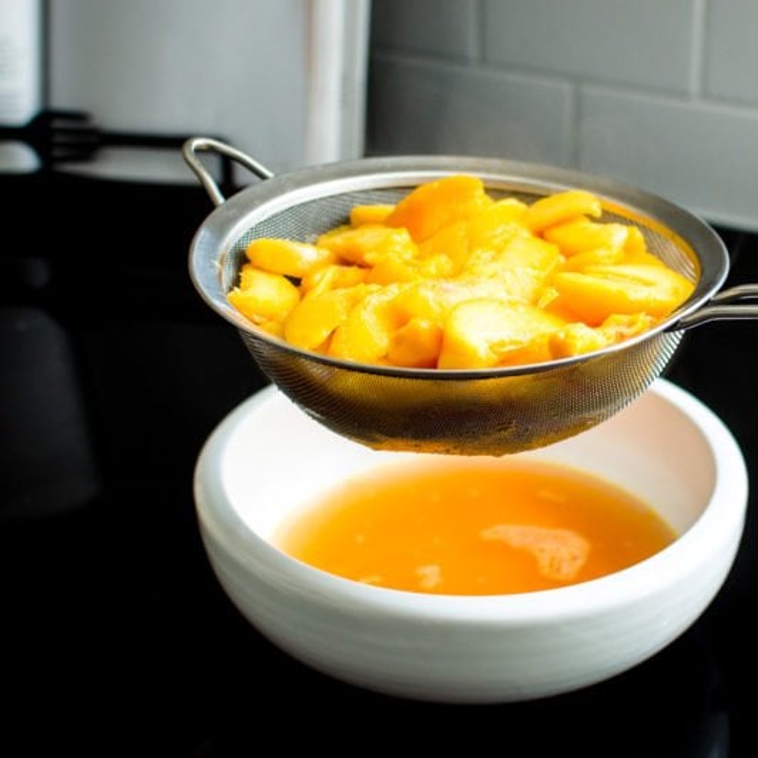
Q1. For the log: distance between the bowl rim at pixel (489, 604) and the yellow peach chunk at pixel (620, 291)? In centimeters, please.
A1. 14 cm

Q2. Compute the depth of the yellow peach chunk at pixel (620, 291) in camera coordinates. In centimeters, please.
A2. 85 cm

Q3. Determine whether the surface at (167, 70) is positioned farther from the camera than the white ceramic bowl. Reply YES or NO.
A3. YES

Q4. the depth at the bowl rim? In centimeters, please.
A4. 80 cm

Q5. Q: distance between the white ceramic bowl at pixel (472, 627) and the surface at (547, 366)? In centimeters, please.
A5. 10 cm

